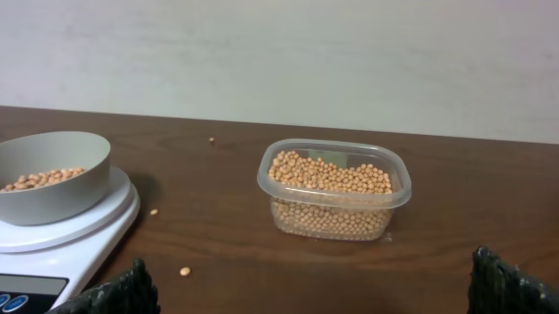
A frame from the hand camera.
- the scale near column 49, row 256 approach depth from the gripper tips: 15.0 centimeters
- the smooth pale bowl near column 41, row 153 depth along approach from the gripper tips: 24.4 centimeters
- sideways move to the smooth pale bowl: 28.3 centimeters left
- left/right shift for the scale: 22.5 centimeters left
